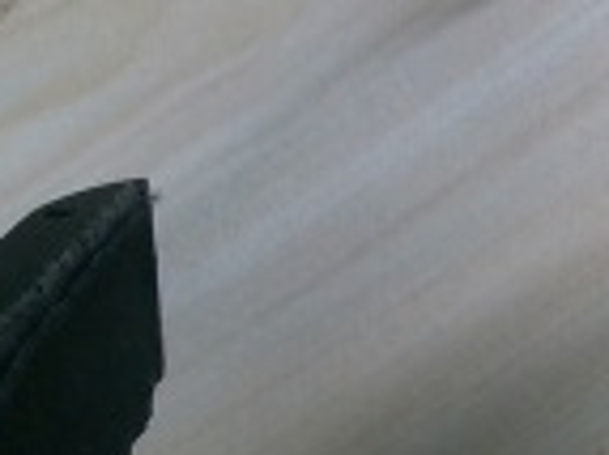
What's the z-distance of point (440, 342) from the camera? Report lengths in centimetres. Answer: The depth is 14.2 centimetres.
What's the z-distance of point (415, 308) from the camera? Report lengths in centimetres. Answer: The depth is 14.4 centimetres.
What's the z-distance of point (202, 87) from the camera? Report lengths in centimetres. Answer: The depth is 16.0 centimetres.
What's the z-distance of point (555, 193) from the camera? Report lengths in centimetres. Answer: The depth is 14.6 centimetres.
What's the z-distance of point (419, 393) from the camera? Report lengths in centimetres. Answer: The depth is 14.1 centimetres.
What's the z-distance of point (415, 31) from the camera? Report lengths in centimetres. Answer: The depth is 15.7 centimetres.
